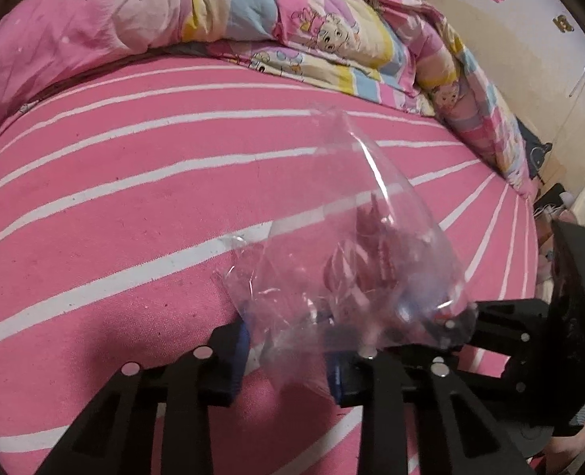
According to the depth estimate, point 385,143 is 30.3 centimetres from the camera.
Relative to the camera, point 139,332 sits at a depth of 9.7 centimetres.
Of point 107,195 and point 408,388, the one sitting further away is point 107,195.
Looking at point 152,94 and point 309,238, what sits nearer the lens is point 309,238.
